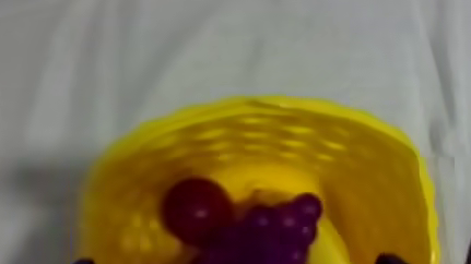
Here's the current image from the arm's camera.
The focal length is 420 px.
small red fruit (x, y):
[197, 210]
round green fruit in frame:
No
